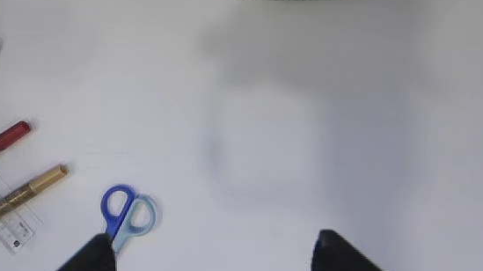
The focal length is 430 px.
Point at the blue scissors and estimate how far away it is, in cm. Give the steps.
Pixel: (121, 229)
Endpoints: (107, 190), (140, 235)
Size in the image = √((140 - 107)² + (235 - 190)²) = 56 px
Real size ≈ 5.1 cm
Depth = focal length · real size / size in the image = 430 · 5.1 / 56 = 39.2 cm
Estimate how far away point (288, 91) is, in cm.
36.4
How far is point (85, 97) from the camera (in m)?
0.398
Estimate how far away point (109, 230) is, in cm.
38.8
